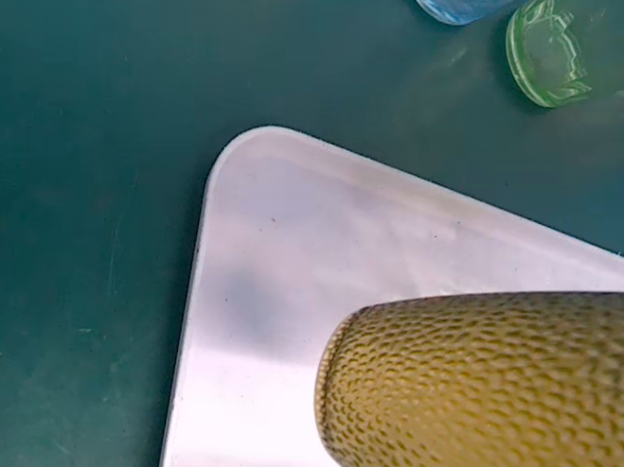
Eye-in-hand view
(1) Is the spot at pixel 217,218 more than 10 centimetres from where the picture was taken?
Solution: yes
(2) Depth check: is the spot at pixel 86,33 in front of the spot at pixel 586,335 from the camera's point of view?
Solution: no
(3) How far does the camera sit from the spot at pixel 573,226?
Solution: 39.0 centimetres
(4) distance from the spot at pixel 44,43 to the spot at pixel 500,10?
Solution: 26.0 centimetres
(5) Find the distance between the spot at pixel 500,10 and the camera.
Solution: 38.4 centimetres
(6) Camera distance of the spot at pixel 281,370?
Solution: 27.0 centimetres
